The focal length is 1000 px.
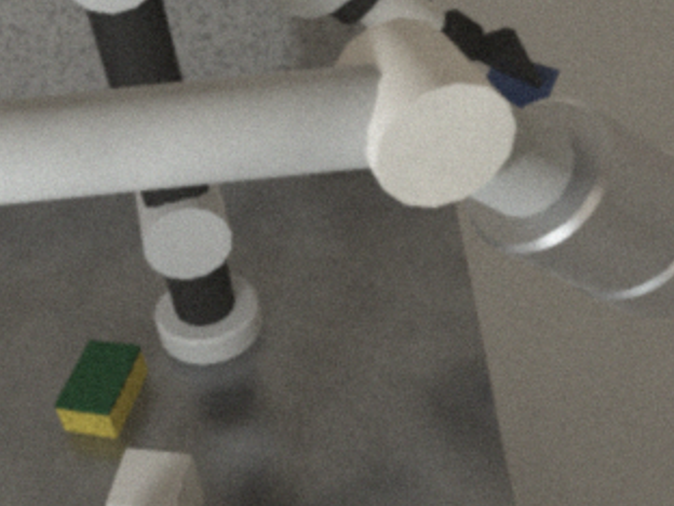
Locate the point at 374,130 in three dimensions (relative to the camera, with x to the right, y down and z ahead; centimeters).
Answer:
(1.3, -4.4, 37.4)

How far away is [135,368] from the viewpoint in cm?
98.6

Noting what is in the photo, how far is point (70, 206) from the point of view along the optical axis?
1262mm

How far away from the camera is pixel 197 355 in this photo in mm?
1010

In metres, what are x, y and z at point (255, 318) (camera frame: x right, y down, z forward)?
(-0.082, 0.067, 1.030)

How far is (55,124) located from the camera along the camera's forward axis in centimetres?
35.3

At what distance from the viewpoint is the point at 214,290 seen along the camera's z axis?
0.993 metres

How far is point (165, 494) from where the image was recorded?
0.827m

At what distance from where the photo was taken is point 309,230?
3.842ft

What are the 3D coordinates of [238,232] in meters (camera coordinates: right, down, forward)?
(-0.114, -0.025, 1.182)

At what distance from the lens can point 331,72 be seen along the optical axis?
1.257 ft

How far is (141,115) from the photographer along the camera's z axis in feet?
1.180
